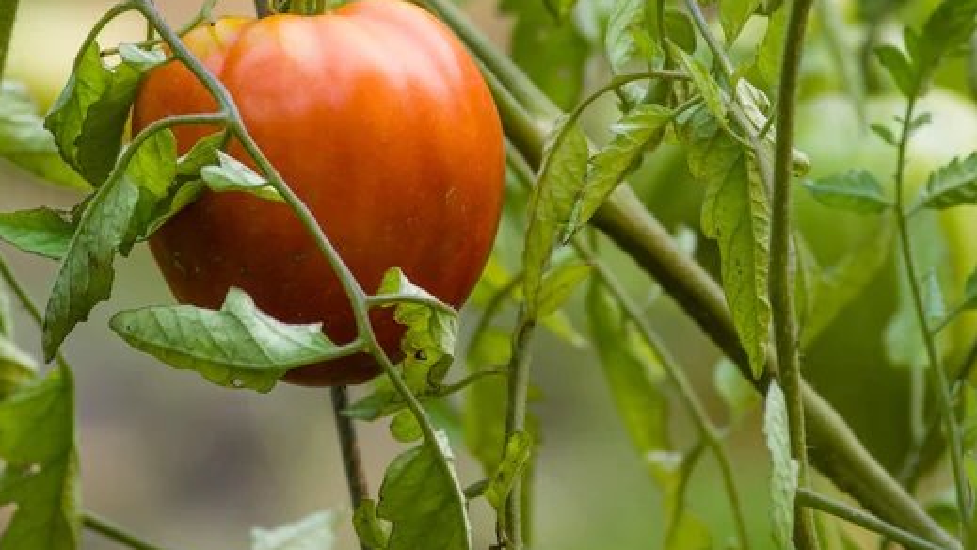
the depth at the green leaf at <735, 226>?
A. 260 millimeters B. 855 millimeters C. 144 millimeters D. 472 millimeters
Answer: D
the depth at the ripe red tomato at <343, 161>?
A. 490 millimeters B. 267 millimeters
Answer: A
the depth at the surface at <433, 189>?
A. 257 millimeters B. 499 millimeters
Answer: B
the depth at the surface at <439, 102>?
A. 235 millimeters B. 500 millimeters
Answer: B
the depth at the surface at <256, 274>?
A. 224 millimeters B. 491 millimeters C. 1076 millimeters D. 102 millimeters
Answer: B
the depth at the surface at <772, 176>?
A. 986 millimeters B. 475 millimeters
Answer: B
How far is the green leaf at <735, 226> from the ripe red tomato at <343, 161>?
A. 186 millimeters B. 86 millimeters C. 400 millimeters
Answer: B
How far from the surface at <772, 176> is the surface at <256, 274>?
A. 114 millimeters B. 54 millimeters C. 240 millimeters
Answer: A
